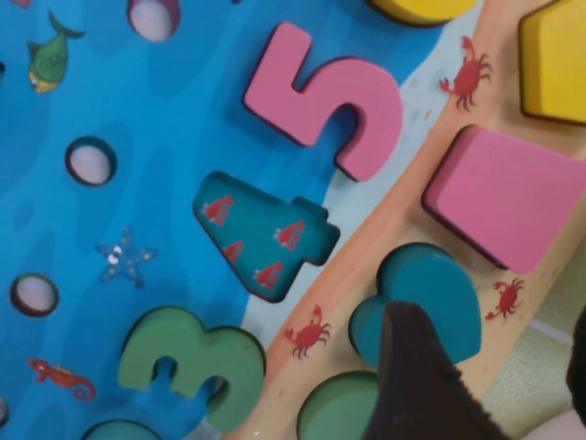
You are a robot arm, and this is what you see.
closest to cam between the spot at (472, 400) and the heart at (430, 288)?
spot at (472, 400)

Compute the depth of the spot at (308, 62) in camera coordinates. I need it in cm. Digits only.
13

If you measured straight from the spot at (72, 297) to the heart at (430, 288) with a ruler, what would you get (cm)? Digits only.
9

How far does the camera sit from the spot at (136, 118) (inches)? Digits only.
5

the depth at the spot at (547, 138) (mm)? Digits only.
146

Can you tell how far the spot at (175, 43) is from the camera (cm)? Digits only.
13

